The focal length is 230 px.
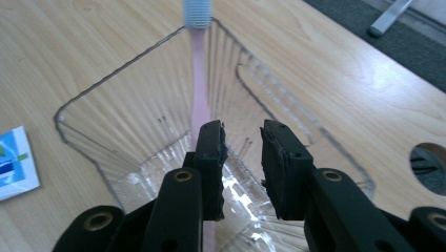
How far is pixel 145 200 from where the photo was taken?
18.8 centimetres

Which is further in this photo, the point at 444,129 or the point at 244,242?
the point at 444,129

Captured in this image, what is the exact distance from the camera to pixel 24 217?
0.180 meters

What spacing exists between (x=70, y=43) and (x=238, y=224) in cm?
25.3

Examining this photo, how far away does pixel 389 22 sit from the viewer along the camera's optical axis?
107.9cm

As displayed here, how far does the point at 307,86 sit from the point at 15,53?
309 millimetres

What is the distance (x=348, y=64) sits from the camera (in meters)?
0.252

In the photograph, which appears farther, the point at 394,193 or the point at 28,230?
the point at 394,193

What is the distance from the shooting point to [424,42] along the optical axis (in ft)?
3.542

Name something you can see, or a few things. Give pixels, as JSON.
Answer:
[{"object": "cup", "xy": [106, 85]}, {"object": "toothbrush handle", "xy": [201, 88]}]

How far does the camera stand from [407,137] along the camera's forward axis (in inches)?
8.71

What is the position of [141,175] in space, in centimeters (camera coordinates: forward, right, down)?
(19.5, -6.9, 4.3)

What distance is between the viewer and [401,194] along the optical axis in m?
0.199

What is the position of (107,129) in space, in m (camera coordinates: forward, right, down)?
(0.129, -0.065, 0.002)

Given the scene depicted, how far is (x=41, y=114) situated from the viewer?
0.214 m

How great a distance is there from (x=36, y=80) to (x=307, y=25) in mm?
300

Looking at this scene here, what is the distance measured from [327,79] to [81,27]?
0.278m

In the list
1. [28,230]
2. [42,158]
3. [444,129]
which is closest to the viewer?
[28,230]
